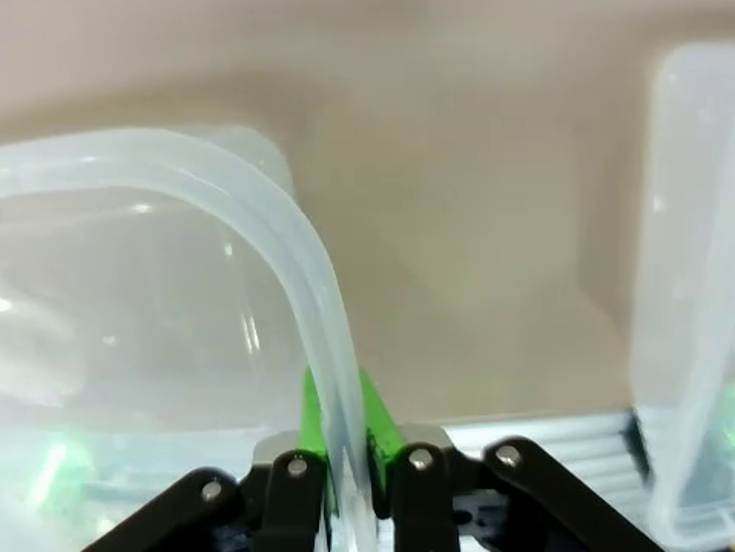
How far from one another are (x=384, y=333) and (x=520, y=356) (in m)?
0.066

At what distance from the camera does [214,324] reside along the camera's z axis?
0.221m

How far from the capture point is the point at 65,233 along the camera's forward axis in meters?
0.201

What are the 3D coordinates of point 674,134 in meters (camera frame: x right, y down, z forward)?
(0.126, -0.057, 0.199)

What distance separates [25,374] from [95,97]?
0.475ft

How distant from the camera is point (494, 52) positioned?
0.186 m

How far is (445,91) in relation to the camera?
194 millimetres

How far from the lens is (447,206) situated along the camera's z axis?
0.217 meters

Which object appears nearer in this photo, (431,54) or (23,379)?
(431,54)

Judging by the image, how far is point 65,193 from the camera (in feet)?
0.635

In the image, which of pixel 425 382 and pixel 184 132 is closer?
pixel 184 132

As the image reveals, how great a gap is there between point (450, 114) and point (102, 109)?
13.5 cm

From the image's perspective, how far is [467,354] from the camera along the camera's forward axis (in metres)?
0.254

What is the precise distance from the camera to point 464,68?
189mm

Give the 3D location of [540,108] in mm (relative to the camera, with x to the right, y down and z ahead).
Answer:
(65, -62, 196)

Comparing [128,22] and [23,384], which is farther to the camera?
[23,384]

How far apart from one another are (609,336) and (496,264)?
0.240ft

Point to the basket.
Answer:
[148,187]
